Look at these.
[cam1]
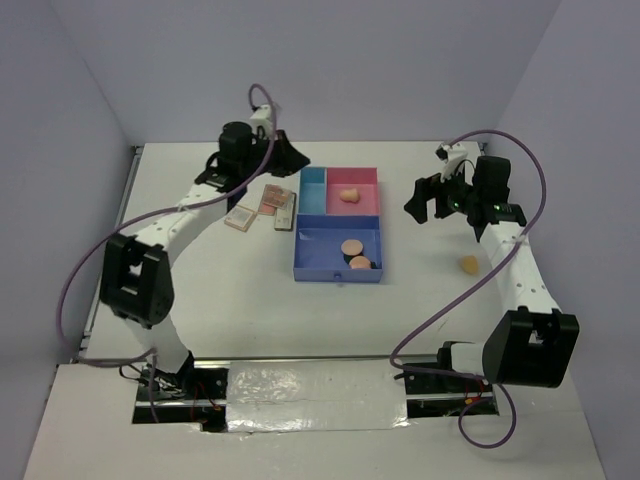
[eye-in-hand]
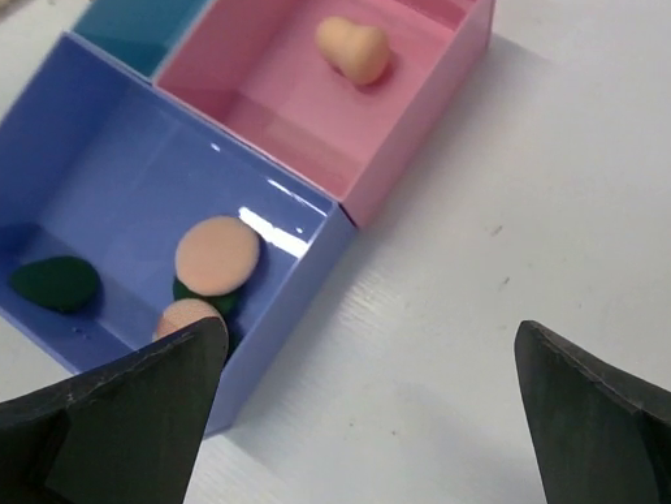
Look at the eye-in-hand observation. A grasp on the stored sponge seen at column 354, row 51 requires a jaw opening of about 55 mm.
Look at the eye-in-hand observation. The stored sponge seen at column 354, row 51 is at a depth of 342 mm.
